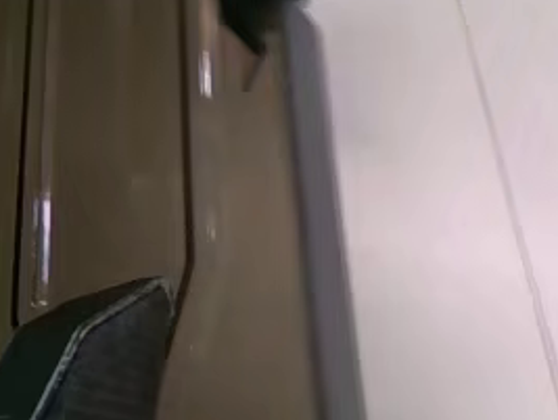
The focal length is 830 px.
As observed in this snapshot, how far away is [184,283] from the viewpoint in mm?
116

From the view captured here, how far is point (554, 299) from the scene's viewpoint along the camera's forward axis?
1.103ft

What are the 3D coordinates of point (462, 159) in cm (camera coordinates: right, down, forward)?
(7.6, -2.0, 33.5)

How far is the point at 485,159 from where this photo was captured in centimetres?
34.7

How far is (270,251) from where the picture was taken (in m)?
0.113

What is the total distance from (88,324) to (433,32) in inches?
12.17

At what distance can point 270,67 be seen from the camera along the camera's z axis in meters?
0.123

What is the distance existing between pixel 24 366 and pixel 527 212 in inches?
12.11

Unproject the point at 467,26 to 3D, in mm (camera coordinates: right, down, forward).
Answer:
(88, -85, 385)

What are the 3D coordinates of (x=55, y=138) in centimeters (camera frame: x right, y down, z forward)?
(-3.6, -1.1, 13.5)

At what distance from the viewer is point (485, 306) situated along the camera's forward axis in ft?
0.988

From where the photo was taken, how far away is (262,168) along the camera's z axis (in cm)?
11.8

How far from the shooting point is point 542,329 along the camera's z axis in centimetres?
32.1

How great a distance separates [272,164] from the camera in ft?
0.386
